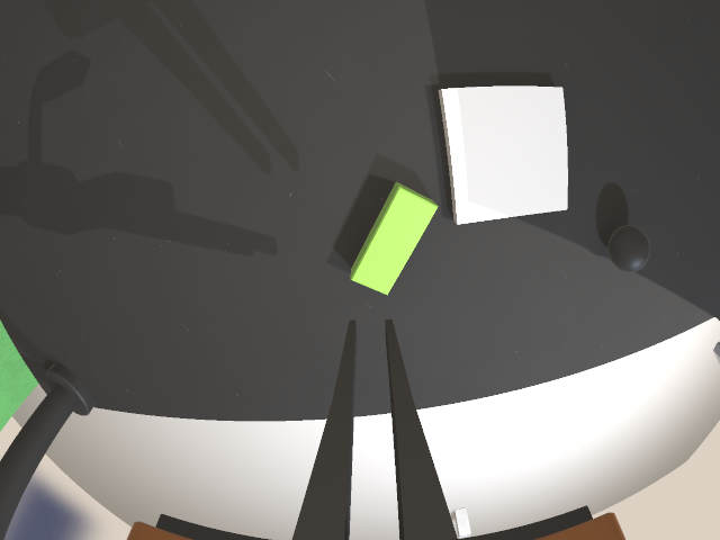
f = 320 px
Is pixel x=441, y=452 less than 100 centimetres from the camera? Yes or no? No
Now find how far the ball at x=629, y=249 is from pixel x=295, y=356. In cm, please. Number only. 29.3
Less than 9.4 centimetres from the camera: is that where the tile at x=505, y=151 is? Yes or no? No
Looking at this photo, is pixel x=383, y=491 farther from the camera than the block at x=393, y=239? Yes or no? Yes
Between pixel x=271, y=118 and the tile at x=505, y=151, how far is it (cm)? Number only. 15.4
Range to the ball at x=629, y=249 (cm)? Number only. 18.7
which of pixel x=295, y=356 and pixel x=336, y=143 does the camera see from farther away pixel x=295, y=356
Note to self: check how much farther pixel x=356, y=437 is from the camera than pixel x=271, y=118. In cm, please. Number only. 119.9
